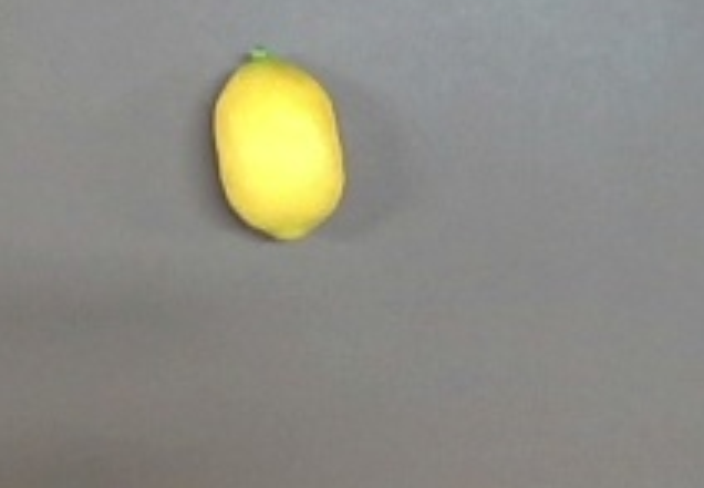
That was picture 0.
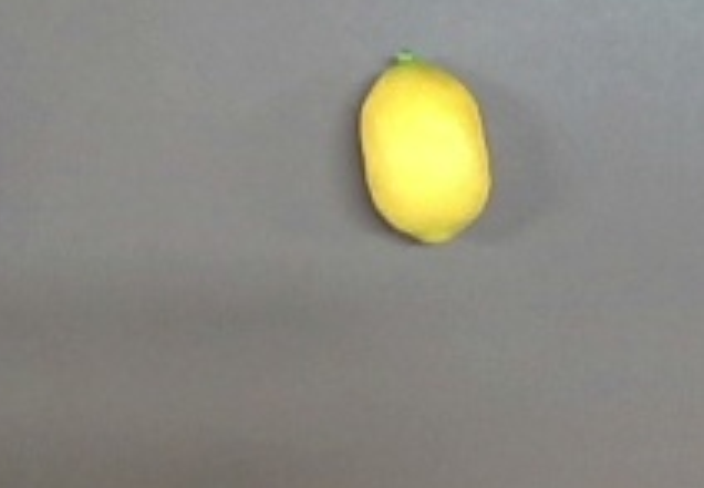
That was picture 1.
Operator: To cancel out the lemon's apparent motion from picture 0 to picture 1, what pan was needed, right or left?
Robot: right
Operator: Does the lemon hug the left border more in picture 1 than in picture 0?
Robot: no
